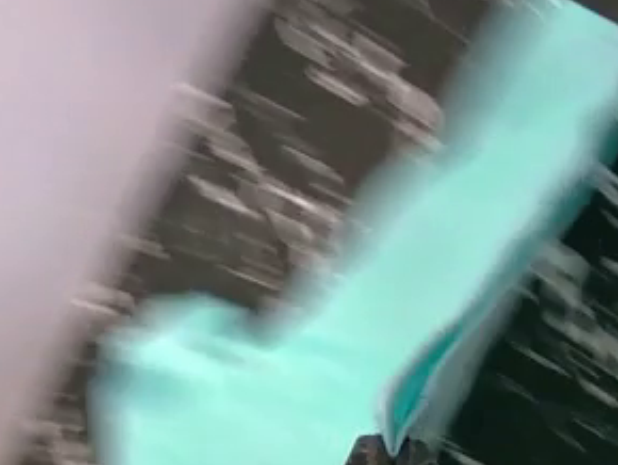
Do you think the spot at pixel 37,410 or the spot at pixel 446,257 is closer to the camera?
Answer:
the spot at pixel 446,257
Do you think the spot at pixel 86,434 or the spot at pixel 506,316 is closer to the camera?
Answer:
the spot at pixel 506,316
Does the spot at pixel 90,387 lie beyond 100 centimetres of the camera? Yes or no?
Answer:
no
Work out how far the spot at pixel 194,165 is from the camera's viewpoint.
Answer:
roughly 74.7 centimetres
Need depth of the spot at pixel 103,175 from the camera.
Answer:
roughly 73.0 centimetres
Measure the straight-line distance from the spot at pixel 446,257 to the spot at pixel 86,434.
Answer:
roughly 46.2 centimetres
